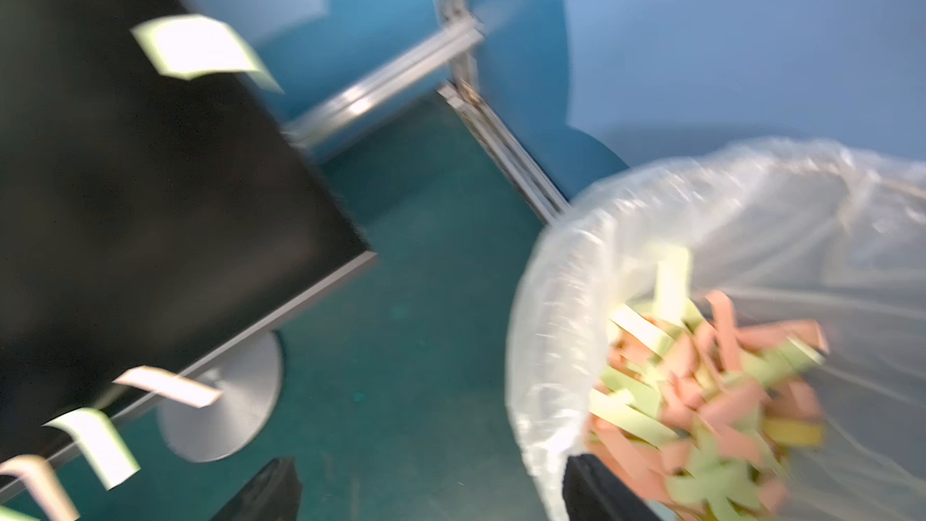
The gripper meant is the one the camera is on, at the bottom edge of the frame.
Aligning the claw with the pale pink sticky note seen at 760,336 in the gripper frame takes 27.0 cm to the right and 7.6 cm down.
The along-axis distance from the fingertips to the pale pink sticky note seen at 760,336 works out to 17.6 cm.
